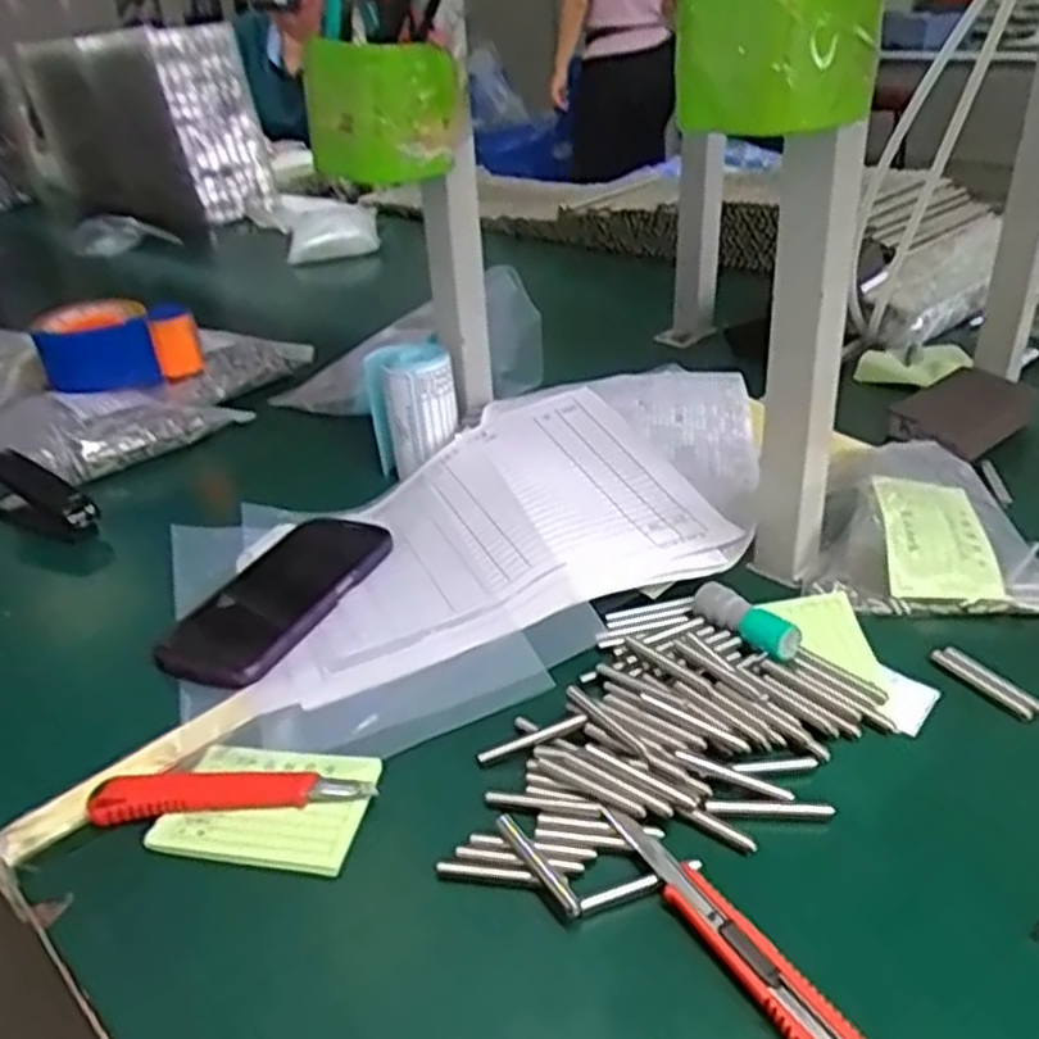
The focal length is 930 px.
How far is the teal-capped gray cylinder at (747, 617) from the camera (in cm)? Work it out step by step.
Edge pixels: (695, 593), (798, 650)
Physical size across the line of sight ≈ 6.8 cm
Apparent size = √((798 − 695)² + (650 − 593)²) = 118 px
Distance = focal length × physical size ÷ apparent size = 930 × 6.8 ÷ 118 = 53.6 cm
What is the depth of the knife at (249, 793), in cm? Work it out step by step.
Edge pixels: (87, 814), (374, 783)
Physical size across the line of sight ≈ 14.3 cm
Apparent size = √((374 − 87)² + (814 − 783)²) = 289 px
Distance = focal length × physical size ÷ apparent size = 930 × 14.3 ÷ 289 = 46.0 cm
